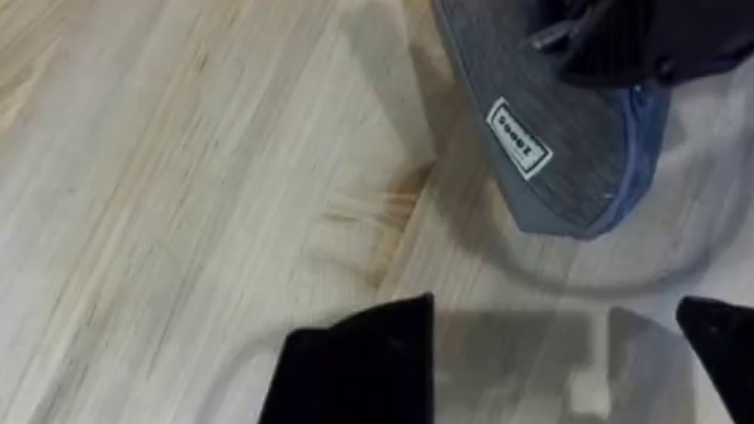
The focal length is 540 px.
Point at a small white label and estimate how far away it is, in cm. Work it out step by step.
Pixel: (531, 154)
Edge pixels: (490, 112), (542, 169)
Apparent size = sqrt((542 - 490)^2 + (169 - 112)^2) = 77 px
Physical size: about 3.7 cm
Depth = focal length * physical size / apparent size = 540 * 3.7 / 77 = 25.9 cm
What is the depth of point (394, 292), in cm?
28.9
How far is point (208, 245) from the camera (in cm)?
29.3
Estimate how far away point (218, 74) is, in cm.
30.9
